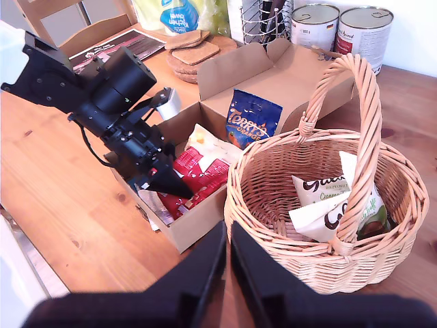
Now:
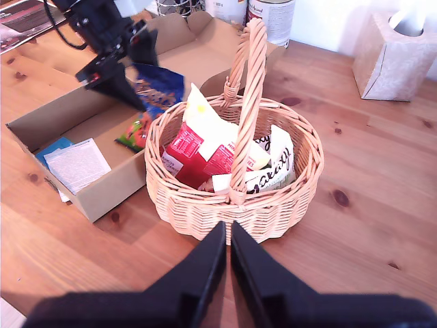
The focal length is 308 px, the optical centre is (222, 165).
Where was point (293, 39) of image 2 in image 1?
[386, 64]
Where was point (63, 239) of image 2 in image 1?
[142, 261]
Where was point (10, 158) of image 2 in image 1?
[104, 177]
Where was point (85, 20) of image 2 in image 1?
moved
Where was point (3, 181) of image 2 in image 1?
[96, 199]
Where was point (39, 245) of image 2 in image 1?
[121, 264]
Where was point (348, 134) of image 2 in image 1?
out of view
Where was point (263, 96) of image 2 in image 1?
[349, 126]
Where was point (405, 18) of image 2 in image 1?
out of view
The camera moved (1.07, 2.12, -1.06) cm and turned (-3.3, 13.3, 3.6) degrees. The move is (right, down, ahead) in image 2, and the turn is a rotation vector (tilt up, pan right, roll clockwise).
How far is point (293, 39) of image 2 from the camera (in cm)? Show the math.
In image 1: (386, 64)
Lens distortion: small
Without the rotation = (386, 64) rotated by (3.3, -13.3, -3.6) degrees = (299, 46)
Parallax in y = 46 - 39 = 7 px, too small to triangulate
Depth: about 76.3 cm
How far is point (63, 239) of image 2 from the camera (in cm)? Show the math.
In image 1: (142, 261)
Lens distortion: small
Without the rotation = (142, 261) rotated by (3.3, -13.3, -3.6) degrees = (68, 257)
Parallax in y = 257 - 239 = 18 px
Pixels from centre = 257 - 165 = 92 px
Depth = (focal length * move down - pixels from centre * move ahead) / parallax = (308 * 2.12 - 92 * (-1.06)) / 18 = (652.96 - (-97.52)) / 18 = 750.48 / 18 = 41.7 cm
